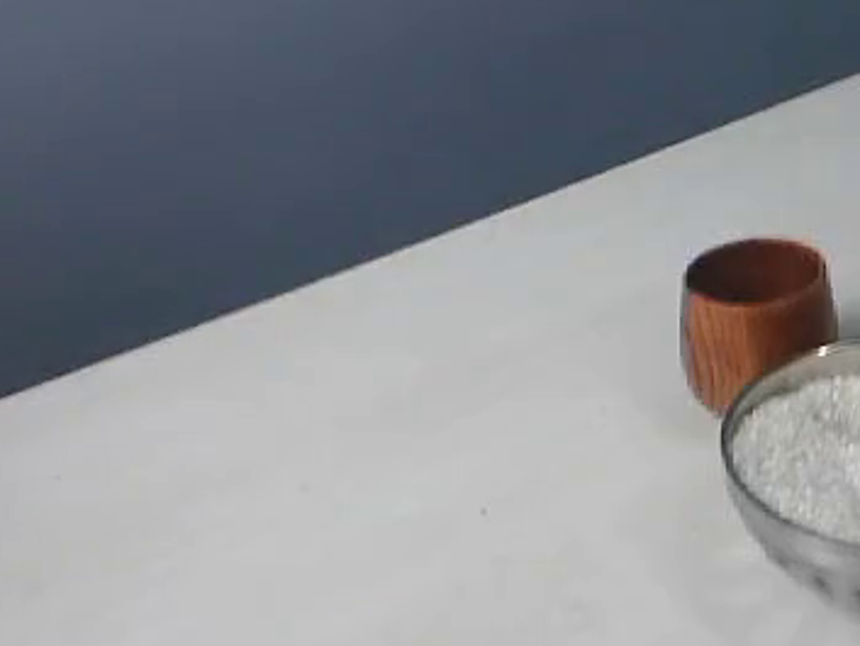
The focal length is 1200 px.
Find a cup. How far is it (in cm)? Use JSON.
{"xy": [758, 308], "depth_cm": 55.5}
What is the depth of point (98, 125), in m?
0.975
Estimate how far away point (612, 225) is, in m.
0.820
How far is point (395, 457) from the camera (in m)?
0.644
